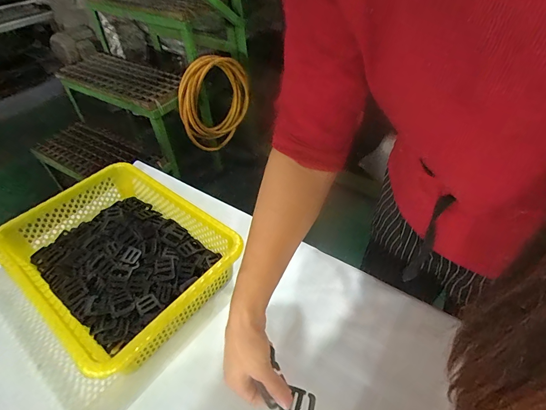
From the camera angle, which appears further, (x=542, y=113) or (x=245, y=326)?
(x=245, y=326)

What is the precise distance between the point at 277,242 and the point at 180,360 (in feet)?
0.827

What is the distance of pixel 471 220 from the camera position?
34.7cm

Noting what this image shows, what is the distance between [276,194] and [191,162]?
143.8cm

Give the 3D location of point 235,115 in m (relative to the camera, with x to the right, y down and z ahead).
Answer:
(-0.179, -0.429, 1.577)

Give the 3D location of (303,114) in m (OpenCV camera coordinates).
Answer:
(0.029, -0.086, 0.312)

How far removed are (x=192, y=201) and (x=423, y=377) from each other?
0.519 meters

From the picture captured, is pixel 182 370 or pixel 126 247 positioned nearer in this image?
pixel 182 370

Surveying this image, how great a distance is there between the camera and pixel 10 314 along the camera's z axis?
54.1 cm

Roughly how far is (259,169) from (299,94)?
1.622m

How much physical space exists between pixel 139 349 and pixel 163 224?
25.5 centimetres

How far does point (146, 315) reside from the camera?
511 mm

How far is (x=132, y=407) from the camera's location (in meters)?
0.441

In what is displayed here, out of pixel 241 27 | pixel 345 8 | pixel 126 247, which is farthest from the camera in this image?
pixel 241 27

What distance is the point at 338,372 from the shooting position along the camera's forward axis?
454mm

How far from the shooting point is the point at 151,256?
578 mm

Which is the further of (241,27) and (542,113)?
(241,27)

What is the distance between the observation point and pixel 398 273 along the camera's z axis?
24.24 inches

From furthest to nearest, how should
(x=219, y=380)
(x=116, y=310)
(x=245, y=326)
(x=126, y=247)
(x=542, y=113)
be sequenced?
(x=126, y=247)
(x=116, y=310)
(x=219, y=380)
(x=245, y=326)
(x=542, y=113)

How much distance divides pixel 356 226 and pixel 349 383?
1.668 feet

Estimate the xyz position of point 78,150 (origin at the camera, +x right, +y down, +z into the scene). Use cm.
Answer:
(-91.9, -26.0, 158.3)

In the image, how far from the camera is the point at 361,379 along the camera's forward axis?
446 millimetres

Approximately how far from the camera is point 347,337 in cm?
48.8
